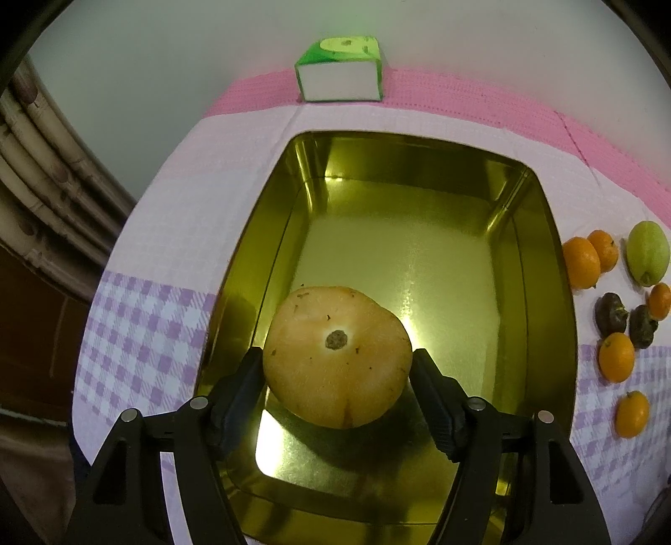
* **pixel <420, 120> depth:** 23 centimetres.
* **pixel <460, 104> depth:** 24 centimetres.
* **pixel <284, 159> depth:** 15 centimetres.
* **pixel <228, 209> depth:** 20 centimetres.
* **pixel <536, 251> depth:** 13 centimetres.
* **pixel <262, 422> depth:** 13 centimetres.
